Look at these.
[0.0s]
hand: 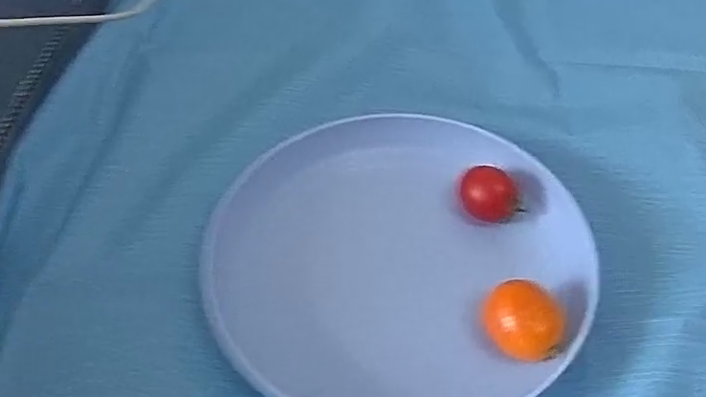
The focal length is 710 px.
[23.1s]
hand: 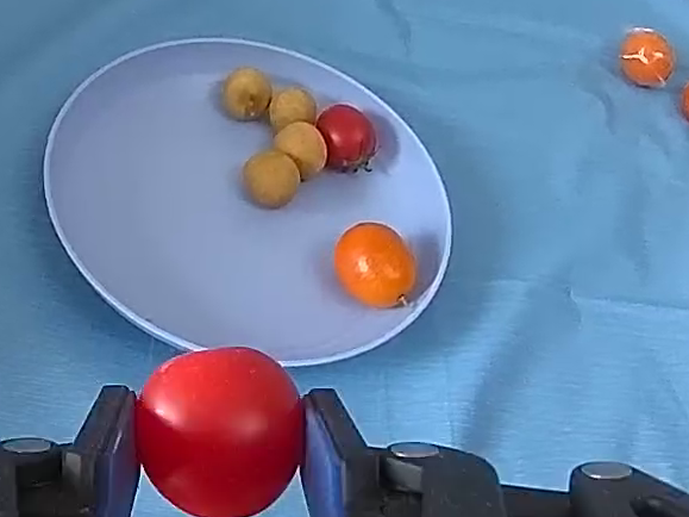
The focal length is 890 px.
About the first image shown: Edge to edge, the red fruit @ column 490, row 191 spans 3.4 centimetres.
